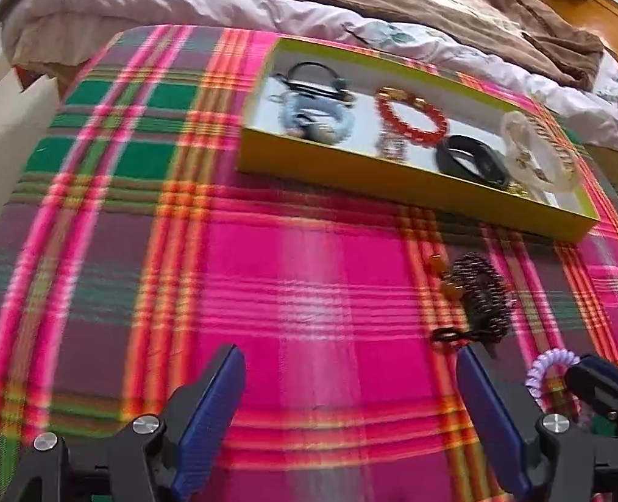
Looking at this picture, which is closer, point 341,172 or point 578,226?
point 341,172

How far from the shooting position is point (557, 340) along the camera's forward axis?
0.20 meters

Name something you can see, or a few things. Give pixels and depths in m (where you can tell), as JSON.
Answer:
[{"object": "black bangle", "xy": [471, 161]}, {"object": "dark bead string", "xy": [480, 298]}, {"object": "pale bracelet", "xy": [535, 149]}, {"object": "yellow-green tray", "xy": [407, 189], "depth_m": 0.225}, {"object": "red bead bracelet", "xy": [410, 119]}, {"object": "plaid cloth", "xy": [297, 262], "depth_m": 0.195}]

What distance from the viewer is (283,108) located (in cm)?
26.7

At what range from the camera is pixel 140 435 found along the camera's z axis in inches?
2.94

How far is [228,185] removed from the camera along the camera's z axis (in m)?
0.22

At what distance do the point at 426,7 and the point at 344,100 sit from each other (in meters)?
0.77

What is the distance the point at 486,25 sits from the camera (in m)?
0.88

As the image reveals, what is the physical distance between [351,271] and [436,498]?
123 mm

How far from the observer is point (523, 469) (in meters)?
0.06

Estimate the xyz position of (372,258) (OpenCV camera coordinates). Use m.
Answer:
(0.035, 0.004, 0.207)

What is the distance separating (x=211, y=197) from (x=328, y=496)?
0.17m

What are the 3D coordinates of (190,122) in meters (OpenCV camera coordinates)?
(-0.085, -0.090, 0.245)

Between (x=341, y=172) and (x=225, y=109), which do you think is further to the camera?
(x=225, y=109)

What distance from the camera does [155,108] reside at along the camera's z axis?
0.25 m

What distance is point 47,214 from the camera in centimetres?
17.7

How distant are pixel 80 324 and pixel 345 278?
136mm

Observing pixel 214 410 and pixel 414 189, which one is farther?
pixel 414 189
